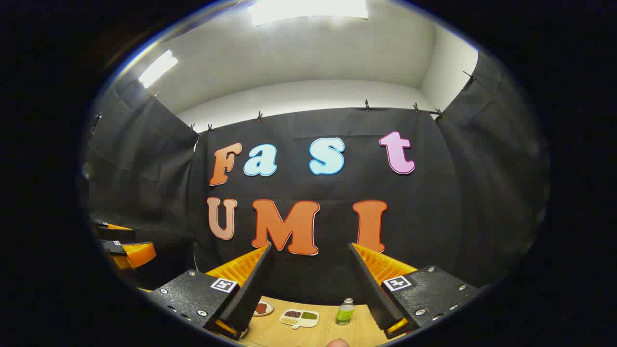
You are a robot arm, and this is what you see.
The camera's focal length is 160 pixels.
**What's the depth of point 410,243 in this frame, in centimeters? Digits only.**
54.4

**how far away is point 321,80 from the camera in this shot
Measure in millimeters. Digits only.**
1395

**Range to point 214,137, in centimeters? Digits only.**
79.7

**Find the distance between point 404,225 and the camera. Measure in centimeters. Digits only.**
58.2

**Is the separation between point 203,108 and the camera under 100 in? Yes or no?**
Yes

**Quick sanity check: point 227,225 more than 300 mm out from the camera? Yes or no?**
Yes

